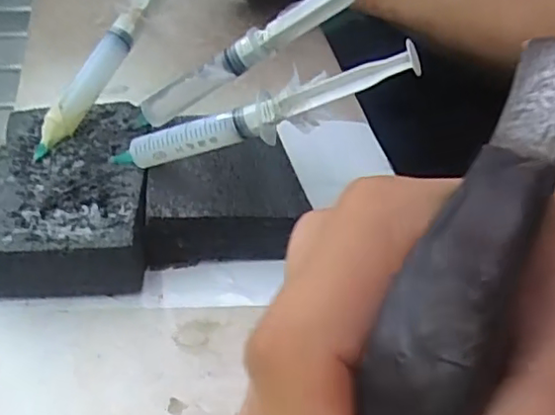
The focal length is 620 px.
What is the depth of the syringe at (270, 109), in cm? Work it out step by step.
Edges: (119, 164), (419, 58)
Real size ≈ 15.6 cm
Apparent size = √((419 − 119)² + (164 − 58)²) = 318 px
Depth = focal length × real size ÷ apparent size = 620 × 15.6 ÷ 318 = 30.4 cm
